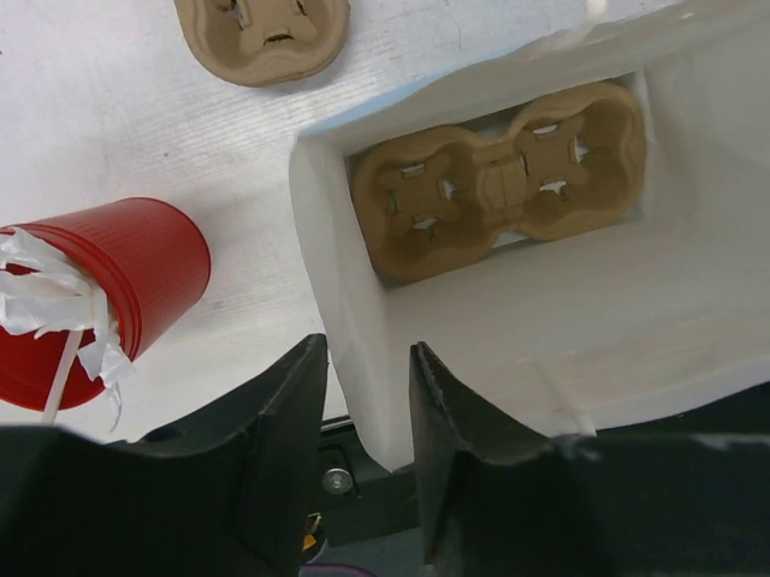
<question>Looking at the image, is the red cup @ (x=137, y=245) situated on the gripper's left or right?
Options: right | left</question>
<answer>left</answer>
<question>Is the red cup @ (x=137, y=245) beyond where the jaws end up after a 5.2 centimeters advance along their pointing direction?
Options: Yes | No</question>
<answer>Yes</answer>
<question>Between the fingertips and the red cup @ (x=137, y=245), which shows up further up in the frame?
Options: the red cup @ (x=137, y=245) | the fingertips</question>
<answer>the red cup @ (x=137, y=245)</answer>
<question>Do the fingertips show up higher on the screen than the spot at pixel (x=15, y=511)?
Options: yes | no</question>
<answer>yes</answer>
